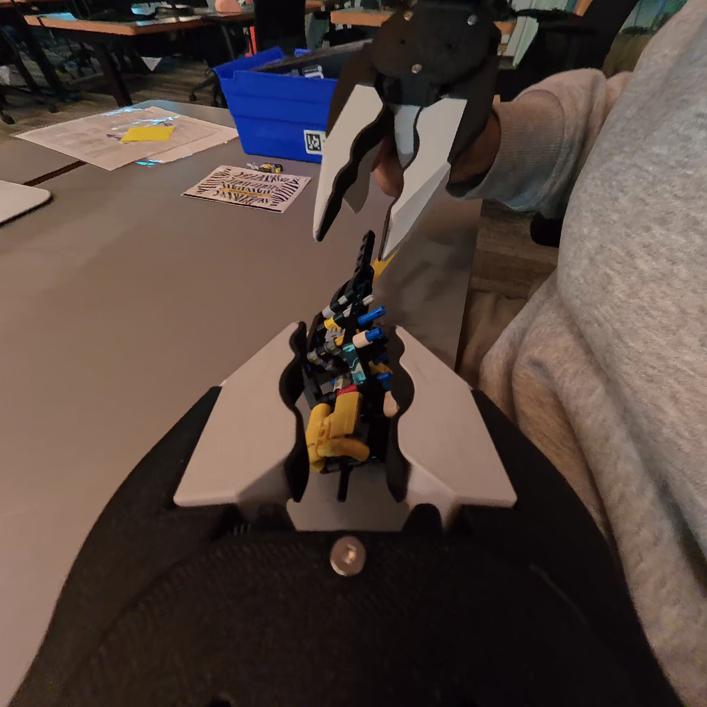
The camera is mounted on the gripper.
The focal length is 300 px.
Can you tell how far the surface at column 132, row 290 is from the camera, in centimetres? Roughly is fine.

about 28cm

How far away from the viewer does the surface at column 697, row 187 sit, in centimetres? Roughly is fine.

about 11cm

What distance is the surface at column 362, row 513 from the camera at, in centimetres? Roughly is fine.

about 17cm

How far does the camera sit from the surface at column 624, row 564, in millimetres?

about 106mm

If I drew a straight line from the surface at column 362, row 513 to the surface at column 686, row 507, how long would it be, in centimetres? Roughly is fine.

about 13cm

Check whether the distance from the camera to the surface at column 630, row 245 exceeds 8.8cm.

yep

